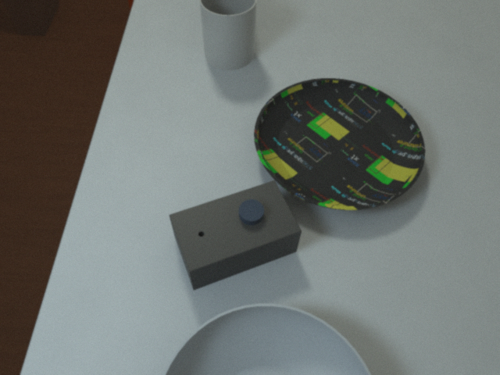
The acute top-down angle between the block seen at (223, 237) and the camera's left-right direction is 22 deg.
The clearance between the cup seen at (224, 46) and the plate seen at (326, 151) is 0.072 m.
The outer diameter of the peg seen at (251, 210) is 0.021 m.
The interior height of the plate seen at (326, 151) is 0.017 m.
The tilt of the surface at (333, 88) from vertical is 50 deg.
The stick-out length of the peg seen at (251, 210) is 0.007 m.
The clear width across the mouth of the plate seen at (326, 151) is 0.162 m.
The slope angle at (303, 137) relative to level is 0 deg.
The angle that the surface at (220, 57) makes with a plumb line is 1 deg.
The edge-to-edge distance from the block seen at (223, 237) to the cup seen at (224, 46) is 0.188 m.
